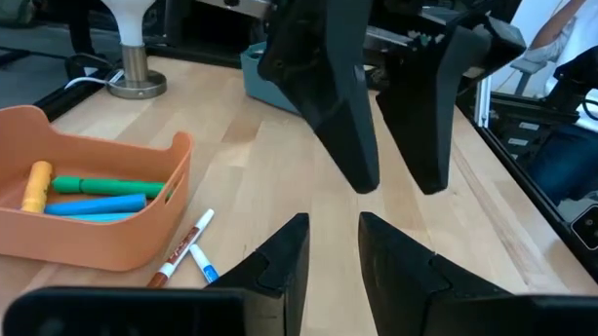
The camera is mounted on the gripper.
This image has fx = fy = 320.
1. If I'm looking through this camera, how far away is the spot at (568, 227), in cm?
Roughly 41.7 cm.
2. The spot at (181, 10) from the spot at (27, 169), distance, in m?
roughly 0.331 m
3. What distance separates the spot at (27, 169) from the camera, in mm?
Approximately 345 mm.
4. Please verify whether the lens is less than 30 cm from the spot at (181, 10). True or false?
true
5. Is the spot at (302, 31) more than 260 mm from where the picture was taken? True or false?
false
